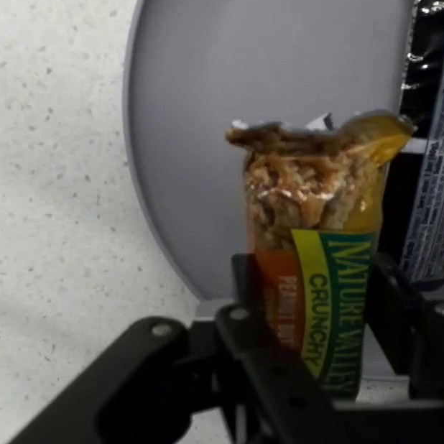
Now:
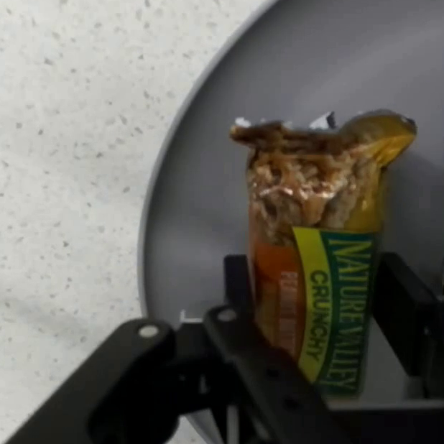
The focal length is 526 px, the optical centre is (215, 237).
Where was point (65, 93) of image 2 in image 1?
out of view
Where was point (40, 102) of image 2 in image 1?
out of view
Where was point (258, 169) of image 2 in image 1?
moved
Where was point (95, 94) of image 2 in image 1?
out of view
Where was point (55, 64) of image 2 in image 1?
out of view
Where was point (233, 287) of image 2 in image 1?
on the gripper
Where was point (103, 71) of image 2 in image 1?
out of view
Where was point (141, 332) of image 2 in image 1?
on the gripper
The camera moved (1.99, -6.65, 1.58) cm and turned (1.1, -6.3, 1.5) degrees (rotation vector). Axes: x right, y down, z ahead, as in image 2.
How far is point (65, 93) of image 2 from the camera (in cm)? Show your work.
Same point in image 1: out of view, so can't triangulate
Depth by eye ~ 19.7 cm
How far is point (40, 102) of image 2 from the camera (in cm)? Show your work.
Same point in image 1: out of view, so can't triangulate
Depth by eye ~ 19.9 cm
